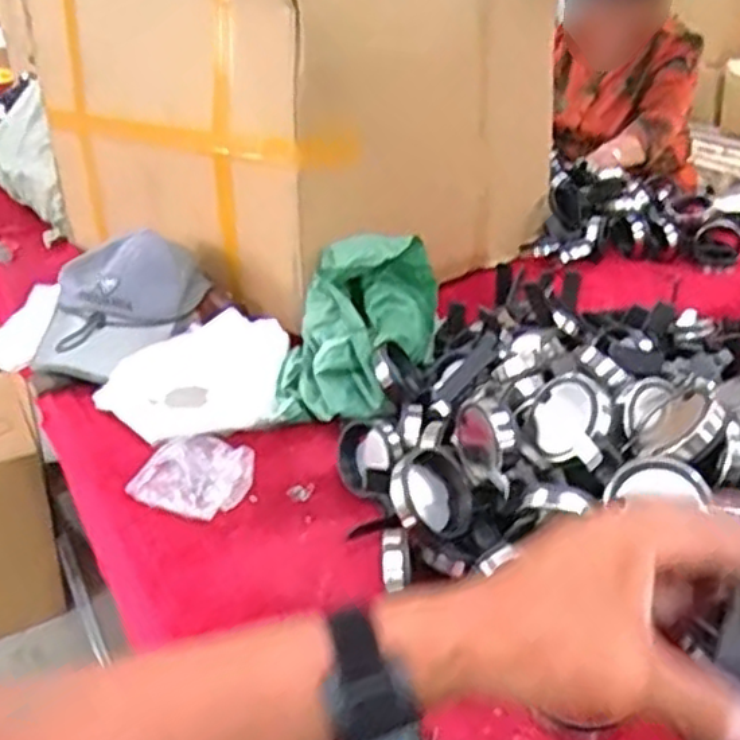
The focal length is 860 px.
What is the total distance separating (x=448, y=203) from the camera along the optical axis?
46.59 inches

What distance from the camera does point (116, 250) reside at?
104.9cm

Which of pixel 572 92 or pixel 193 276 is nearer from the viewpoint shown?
pixel 193 276

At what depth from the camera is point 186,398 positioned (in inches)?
34.59

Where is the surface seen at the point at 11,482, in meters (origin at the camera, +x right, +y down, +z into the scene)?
(-0.577, 0.180, 1.386)

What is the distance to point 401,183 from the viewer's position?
3.730 ft

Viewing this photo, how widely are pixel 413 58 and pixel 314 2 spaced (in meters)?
0.171

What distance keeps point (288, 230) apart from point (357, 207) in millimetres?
114

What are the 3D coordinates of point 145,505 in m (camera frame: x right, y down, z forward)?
(-0.199, 0.120, 0.766)

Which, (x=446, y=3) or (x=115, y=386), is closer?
(x=115, y=386)

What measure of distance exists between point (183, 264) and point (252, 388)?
0.272 m

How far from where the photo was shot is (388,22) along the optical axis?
102.3 cm

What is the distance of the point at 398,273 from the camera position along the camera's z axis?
38.99 inches

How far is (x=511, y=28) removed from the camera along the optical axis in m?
1.138

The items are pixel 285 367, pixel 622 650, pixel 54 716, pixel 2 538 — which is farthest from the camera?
pixel 2 538

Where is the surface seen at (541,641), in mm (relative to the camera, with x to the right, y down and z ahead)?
(67, 106, 342)

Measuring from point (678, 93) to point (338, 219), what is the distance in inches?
43.49

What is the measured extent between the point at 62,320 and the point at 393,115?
477mm

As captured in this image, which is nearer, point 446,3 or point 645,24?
point 446,3

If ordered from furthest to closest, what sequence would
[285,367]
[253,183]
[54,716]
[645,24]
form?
[645,24] → [253,183] → [285,367] → [54,716]

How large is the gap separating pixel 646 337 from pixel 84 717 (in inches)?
24.61

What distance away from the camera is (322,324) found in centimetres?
88.0

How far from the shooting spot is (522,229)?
4.399ft
